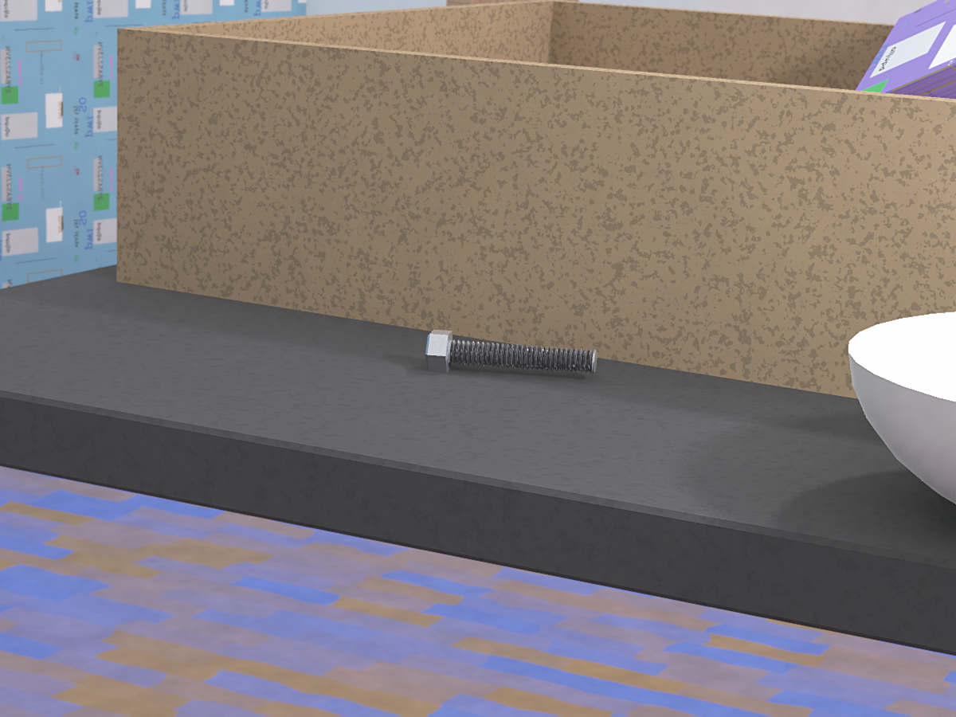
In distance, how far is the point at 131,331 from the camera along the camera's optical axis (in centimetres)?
101.6

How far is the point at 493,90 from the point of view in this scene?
1.002m

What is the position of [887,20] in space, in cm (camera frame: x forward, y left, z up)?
(406.2, -70.3, 58.1)

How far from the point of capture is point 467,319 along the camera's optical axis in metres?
1.027

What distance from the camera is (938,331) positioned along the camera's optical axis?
0.829 meters

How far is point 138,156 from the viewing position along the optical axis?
1.109 metres

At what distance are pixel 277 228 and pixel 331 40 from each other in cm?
19.2

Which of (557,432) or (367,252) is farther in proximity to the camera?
(367,252)

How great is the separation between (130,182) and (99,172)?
11.777ft

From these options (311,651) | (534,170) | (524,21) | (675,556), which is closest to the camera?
(675,556)

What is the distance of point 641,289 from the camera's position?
3.214ft

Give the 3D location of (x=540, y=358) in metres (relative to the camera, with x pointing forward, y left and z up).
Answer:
(0.950, -0.025, 0.000)

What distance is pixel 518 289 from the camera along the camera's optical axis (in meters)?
1.011

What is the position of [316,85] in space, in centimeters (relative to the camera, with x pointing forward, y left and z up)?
(104.9, 7.2, 12.1)

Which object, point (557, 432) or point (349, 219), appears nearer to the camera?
point (557, 432)

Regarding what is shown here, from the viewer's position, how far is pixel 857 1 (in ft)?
13.439

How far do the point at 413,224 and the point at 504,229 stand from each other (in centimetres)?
4.6

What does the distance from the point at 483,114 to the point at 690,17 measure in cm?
40.1

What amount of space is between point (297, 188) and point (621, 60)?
39.2 cm

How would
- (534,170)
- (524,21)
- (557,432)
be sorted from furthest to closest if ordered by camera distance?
(524,21)
(534,170)
(557,432)

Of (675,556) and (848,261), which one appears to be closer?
(675,556)

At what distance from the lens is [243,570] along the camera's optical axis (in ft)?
10.589

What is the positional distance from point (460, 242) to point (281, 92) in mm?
112
